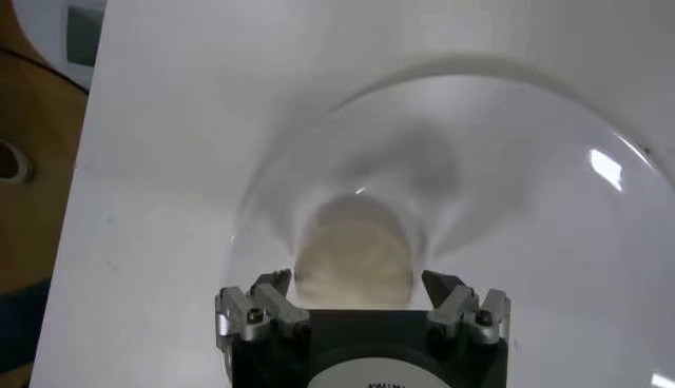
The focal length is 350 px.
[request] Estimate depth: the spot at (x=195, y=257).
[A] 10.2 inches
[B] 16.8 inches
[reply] A
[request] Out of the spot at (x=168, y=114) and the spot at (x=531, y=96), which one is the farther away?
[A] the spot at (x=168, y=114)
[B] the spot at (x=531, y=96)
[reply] A
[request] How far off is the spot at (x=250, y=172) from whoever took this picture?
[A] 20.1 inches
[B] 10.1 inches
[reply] B
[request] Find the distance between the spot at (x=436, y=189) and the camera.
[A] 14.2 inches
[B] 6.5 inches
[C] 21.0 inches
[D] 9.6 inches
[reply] D
